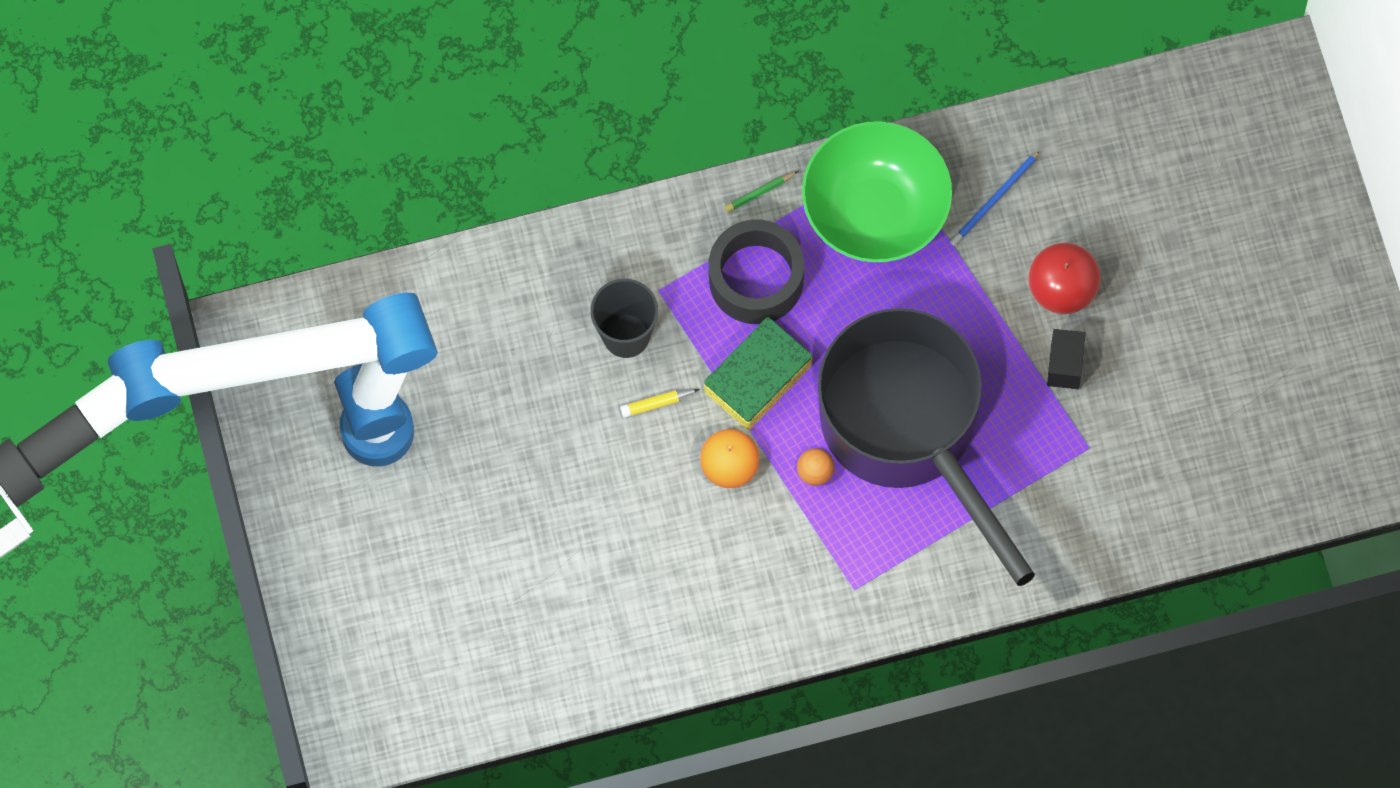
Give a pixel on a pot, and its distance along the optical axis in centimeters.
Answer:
[908,411], 557.1 centimeters

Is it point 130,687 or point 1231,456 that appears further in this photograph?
point 130,687

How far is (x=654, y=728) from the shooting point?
640.7 centimetres

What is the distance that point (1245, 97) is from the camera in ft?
18.643

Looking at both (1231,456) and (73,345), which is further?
(73,345)

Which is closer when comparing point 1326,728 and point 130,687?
point 1326,728

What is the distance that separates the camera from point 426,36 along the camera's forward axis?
21.956 feet

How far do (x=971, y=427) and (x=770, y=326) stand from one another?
0.805 feet

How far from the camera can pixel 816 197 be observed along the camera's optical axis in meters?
5.623

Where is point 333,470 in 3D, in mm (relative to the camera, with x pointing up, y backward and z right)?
(-81, -5565, -386)

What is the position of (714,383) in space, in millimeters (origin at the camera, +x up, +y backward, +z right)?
(11, -5550, 15)

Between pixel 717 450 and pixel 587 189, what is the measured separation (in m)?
1.172

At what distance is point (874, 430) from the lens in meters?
5.565

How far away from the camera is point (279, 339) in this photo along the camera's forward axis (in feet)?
17.492

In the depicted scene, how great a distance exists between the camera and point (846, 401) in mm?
5575

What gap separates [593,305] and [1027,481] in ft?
1.615

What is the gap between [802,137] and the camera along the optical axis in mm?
6643

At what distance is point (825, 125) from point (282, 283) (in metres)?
1.203

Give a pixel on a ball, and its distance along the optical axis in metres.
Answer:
(815,467), 5.516 metres
